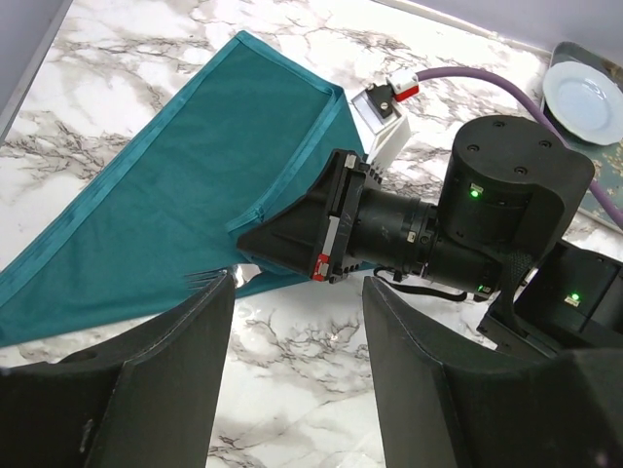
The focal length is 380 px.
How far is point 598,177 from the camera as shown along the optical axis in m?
0.547

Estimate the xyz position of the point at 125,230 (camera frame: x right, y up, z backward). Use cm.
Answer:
(-19.1, 0.8, -38.3)

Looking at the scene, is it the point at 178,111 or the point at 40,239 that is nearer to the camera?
the point at 40,239

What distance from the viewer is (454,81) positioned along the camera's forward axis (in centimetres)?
55.3

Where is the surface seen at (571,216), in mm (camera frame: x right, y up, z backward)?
(137, 11, -200)

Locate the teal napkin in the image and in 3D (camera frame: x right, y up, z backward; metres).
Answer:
(175, 185), at (-0.149, 0.057, -0.410)

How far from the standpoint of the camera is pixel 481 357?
0.072 meters

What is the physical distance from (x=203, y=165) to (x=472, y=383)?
0.415 metres

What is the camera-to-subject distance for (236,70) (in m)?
0.473

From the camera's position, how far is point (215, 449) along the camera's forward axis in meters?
0.341

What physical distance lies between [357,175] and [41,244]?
0.310 m

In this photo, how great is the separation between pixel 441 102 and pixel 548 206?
1.280 feet

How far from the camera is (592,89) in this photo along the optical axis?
1.931 ft

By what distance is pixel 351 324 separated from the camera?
404 millimetres

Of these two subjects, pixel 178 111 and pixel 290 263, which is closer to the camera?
pixel 290 263

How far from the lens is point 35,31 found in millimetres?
431

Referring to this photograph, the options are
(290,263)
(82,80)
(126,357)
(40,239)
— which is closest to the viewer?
(126,357)

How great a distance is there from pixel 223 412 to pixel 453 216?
0.271m
